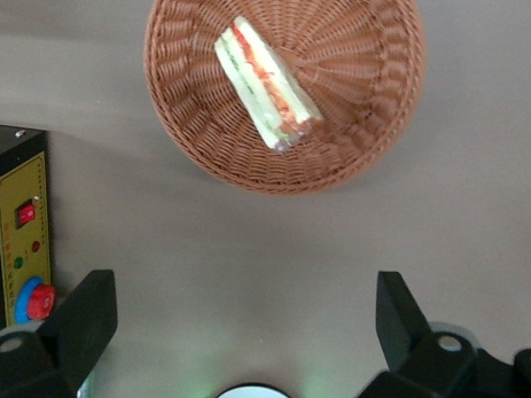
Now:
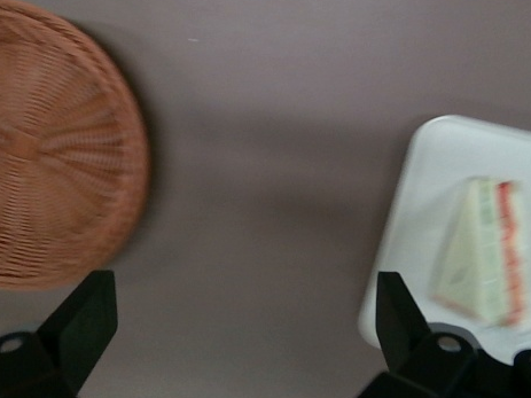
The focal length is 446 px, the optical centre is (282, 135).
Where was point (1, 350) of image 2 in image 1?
on the gripper
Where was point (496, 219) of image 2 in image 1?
out of view
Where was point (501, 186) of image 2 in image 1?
out of view
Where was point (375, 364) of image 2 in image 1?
out of view
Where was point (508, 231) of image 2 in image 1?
out of view
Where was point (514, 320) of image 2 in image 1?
out of view
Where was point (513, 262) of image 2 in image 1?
out of view
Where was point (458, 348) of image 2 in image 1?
on the gripper
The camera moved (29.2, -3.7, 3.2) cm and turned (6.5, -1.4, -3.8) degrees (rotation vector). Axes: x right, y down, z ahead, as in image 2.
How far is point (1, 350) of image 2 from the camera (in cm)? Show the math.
Match in image 1: it moves with the camera, so can't triangulate
Depth by eye ≈ 10.2 cm
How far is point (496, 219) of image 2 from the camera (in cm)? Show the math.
Match in image 1: out of view, so can't triangulate
Depth by eye ≈ 42.0 cm
